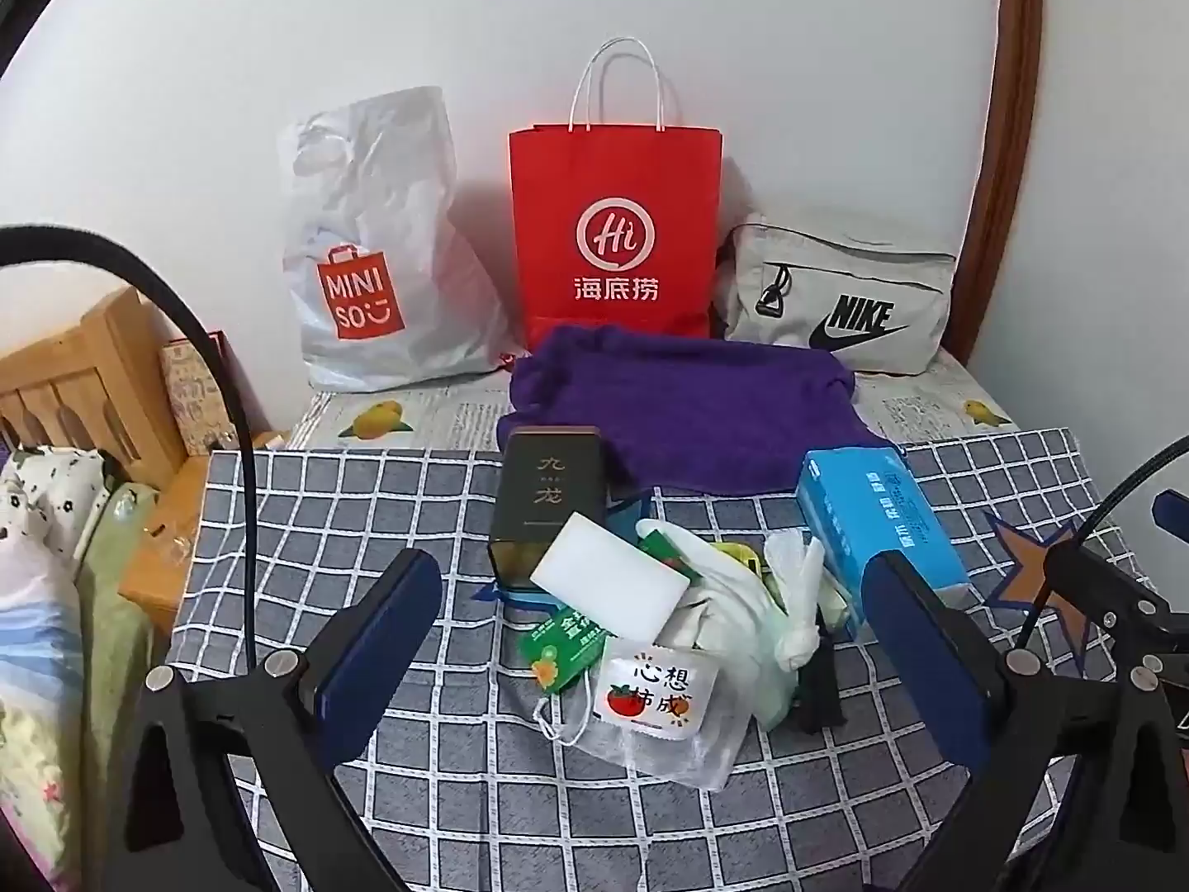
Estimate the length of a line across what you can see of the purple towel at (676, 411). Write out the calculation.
Physical size ≈ 35.7 cm
Edges: (510, 392), (874, 435)
Size in pixels = √((874 - 510)² + (435 - 392)²) = 367 px
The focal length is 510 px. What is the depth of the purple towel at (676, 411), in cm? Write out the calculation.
Distance = focal length · physical size / size in pixels = 510 · 35.7 / 367 = 49.6 cm
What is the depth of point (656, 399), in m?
0.546
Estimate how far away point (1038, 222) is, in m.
0.585
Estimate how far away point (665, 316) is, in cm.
59.1
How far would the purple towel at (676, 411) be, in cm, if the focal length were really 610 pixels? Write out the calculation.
Distance = focal length · physical size / size in pixels = 610 · 35.7 / 367 = 59.3 cm
